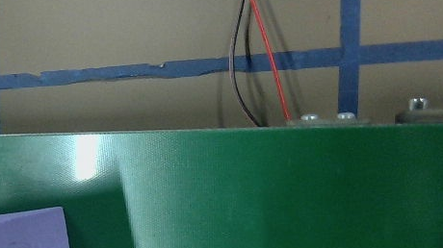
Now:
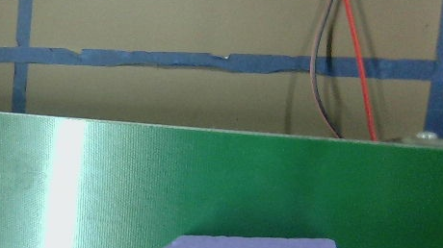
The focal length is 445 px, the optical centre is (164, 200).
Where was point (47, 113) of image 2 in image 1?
[18, 132]
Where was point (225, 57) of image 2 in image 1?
[161, 65]
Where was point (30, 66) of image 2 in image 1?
[0, 92]
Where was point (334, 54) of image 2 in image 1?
[252, 52]
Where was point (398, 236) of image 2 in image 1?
[291, 206]
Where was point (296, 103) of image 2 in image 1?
[225, 99]
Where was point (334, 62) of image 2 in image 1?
[253, 58]
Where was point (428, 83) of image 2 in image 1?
[336, 68]
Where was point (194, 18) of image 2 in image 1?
[131, 34]
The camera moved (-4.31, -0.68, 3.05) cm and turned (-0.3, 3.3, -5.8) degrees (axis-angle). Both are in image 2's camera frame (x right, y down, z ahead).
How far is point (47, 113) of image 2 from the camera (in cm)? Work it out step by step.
In image 1: (18, 132)
Lens distortion: small
Without the rotation = (18, 132) rotated by (0.3, -3.3, 5.8) degrees = (-3, 112)
Disparity in x = -3 − 47 = -50 px
Pixels from centre = -3 − 164 = -167 px
Depth = (focal length × move right − pixels from centre × move ahead) ÷ disparity = (445 × (-4.31) − (-167) × 3.05) ÷ (-50) = (-1917.95 − (-509.35)) ÷ (-50) = -1408.6 ÷ (-50) = 28.2 cm
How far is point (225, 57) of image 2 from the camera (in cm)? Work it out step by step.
In image 1: (161, 65)
Lens distortion: small
Without the rotation = (161, 65) rotated by (0.3, -3.3, 5.8) degrees = (149, 61)
Disparity in x = 149 − 225 = -76 px
Pixels from centre = 149 − 164 = -15 px
Depth = (focal length × move right − pixels from centre × move ahead) ÷ disparity = (445 × (-4.31) − (-15) × 3.05) ÷ (-76) = (-1917.95 − (-45.75)) ÷ (-76) = -1872.2 ÷ (-76) = 24.6 cm
